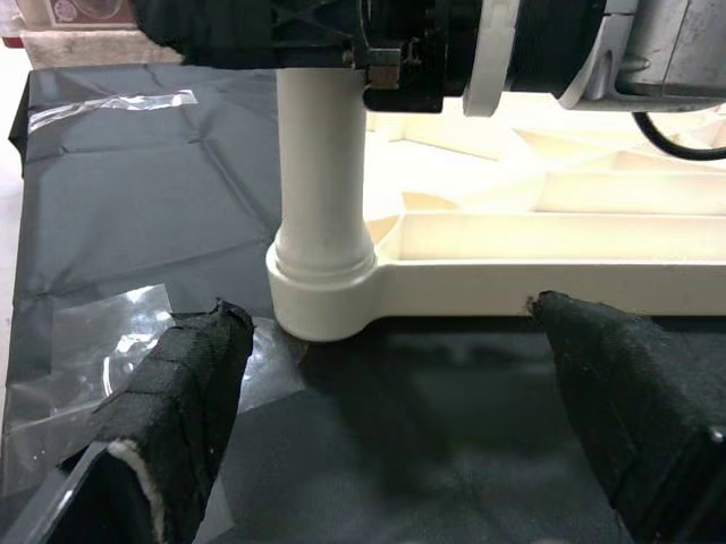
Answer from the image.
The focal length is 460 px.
Query: Report the depth difference of the point at 439,322 with respect to the point at 474,441. Measure in mm.
Result: Approximately 56 millimetres
Query: Of the point at 81,61 and the point at 244,206, which has the smaller depth?
Result: The point at 244,206
Query: If I'm looking through this camera, how far away is the point at 396,308 in mm?
Result: Approximately 238 millimetres
